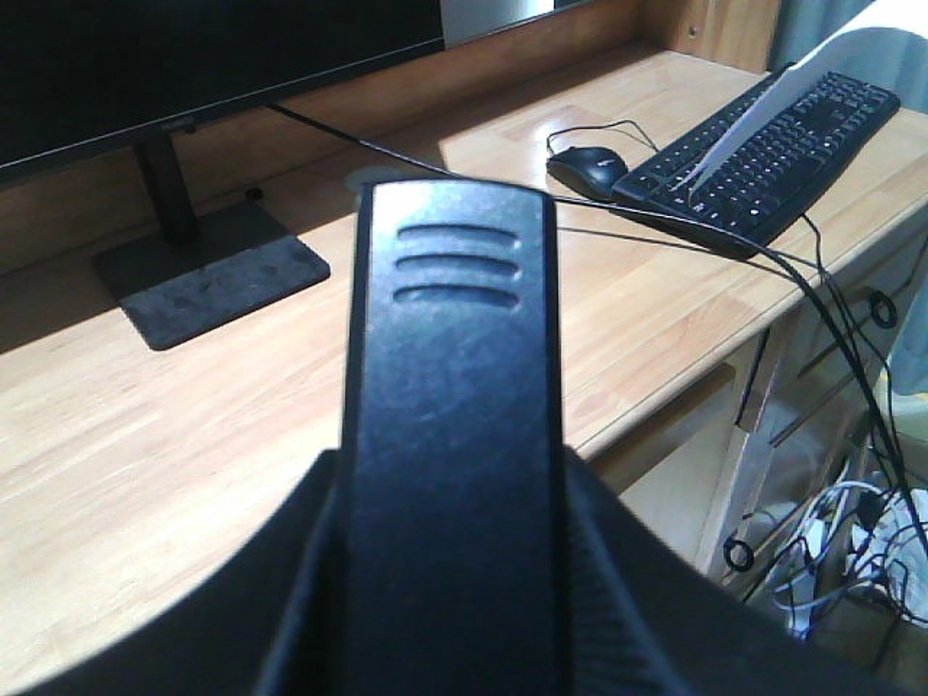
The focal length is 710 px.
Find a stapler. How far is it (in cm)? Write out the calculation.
Location: (451, 393)
Endpoints: (342, 437), (561, 437)
Span in the image = 561 - 342 = 219 px
Real span: about 3.1 cm
Distance = focal length * real span / span in the image = 710 * 3.1 / 219 = 10.1 cm
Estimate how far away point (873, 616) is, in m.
1.131
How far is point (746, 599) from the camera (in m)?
1.199
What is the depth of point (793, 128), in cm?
83.8
